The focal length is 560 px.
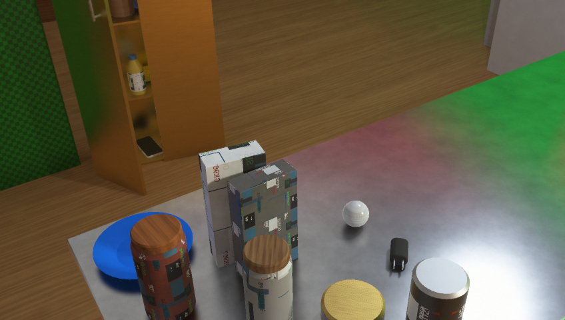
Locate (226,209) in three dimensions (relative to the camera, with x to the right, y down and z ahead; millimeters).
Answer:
(-80, 69, 786)

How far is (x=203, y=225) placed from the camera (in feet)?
3.024

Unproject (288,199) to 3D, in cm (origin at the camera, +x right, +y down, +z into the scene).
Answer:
(0.9, 5.4, 77.4)

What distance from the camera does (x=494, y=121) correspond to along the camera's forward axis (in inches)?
46.41

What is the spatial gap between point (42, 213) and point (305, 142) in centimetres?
106.2

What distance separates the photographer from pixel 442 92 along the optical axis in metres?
2.708

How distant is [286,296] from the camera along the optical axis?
0.684 metres

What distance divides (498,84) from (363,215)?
2.103 ft

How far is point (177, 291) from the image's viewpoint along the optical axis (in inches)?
28.40

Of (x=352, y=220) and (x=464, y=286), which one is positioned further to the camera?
(x=352, y=220)

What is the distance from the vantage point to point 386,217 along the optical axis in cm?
92.7

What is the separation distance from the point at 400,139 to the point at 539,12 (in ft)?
5.921

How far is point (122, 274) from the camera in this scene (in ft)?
2.672

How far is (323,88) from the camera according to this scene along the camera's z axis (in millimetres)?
2775

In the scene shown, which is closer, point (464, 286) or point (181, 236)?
point (464, 286)

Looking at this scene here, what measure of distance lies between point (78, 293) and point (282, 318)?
1.175 metres

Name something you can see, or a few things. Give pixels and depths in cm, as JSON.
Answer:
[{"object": "jar", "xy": [162, 267], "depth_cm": 69.0}, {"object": "charger", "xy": [399, 251], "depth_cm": 83.0}, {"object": "ball", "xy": [355, 213], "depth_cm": 88.3}]
